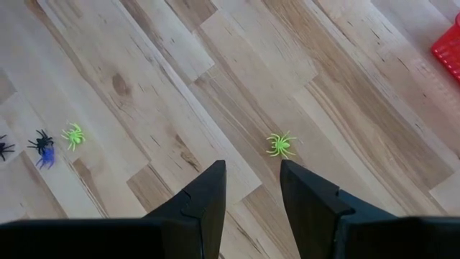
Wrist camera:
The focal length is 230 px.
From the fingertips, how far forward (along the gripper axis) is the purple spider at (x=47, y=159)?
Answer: ~17.1 centimeters.
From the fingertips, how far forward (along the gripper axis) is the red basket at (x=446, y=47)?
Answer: ~15.3 centimeters.
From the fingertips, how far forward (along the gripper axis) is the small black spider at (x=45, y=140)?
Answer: ~18.0 centimeters.
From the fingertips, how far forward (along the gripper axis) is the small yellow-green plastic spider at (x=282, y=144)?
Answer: ~14.7 centimeters.
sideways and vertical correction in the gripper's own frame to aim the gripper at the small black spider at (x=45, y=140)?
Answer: Left 25.6 centimeters, down 6.3 centimeters.
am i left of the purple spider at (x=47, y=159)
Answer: No.
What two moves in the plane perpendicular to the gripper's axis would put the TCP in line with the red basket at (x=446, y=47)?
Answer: Right 20.4 centimeters, up 5.2 centimeters.
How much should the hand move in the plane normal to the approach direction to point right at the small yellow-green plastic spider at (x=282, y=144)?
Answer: Right 4.4 centimeters, down 5.3 centimeters.
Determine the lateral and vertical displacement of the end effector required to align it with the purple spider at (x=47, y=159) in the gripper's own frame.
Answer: Left 25.2 centimeters, down 8.5 centimeters.
